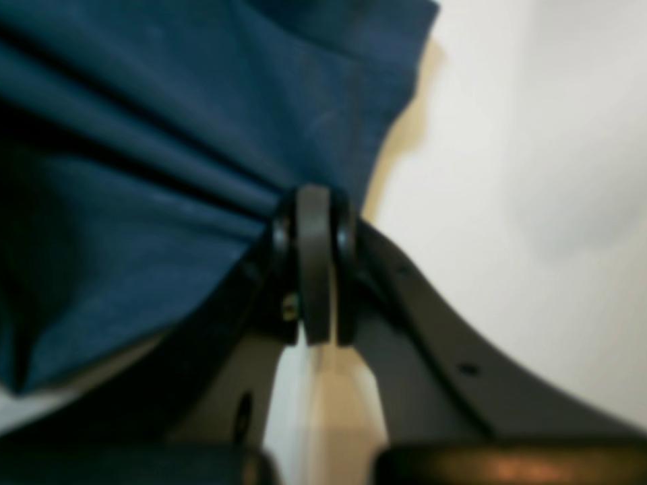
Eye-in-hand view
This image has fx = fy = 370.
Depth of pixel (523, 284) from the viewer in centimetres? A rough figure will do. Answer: 13 cm
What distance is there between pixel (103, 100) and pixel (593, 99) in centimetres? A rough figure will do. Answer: 16 cm
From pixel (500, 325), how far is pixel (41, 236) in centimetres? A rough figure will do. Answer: 15 cm
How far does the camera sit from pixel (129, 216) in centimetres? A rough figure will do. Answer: 11 cm
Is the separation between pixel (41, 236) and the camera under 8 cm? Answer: no
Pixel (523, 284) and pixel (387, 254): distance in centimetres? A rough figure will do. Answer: 7 cm
